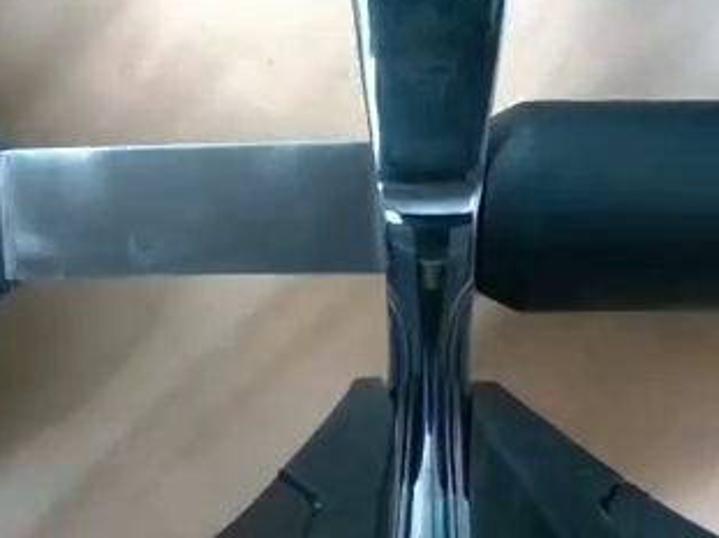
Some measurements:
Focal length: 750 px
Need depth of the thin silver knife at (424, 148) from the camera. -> 0.089 metres
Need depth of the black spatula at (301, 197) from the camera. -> 0.098 metres
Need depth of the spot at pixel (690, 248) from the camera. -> 0.088 metres
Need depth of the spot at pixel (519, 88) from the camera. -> 0.123 metres
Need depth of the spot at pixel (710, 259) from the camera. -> 0.089 metres
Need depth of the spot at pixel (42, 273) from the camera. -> 0.104 metres
